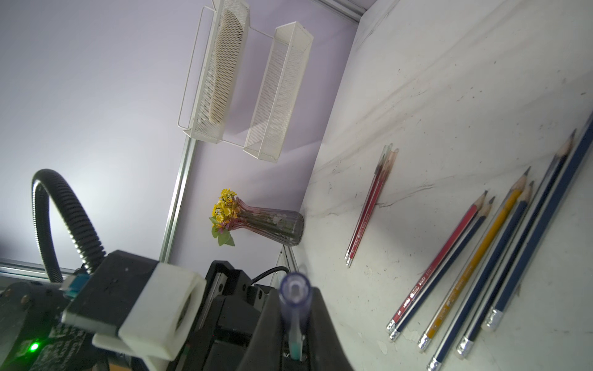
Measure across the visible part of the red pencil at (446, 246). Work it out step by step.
Actual size ≈ 17.4 cm
Edges: (390, 325), (486, 191)
Size in the image = √((486 - 390)² + (325 - 191)²) = 165 px
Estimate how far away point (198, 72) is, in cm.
60.7
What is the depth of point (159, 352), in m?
0.089
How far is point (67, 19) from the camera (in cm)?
54.5
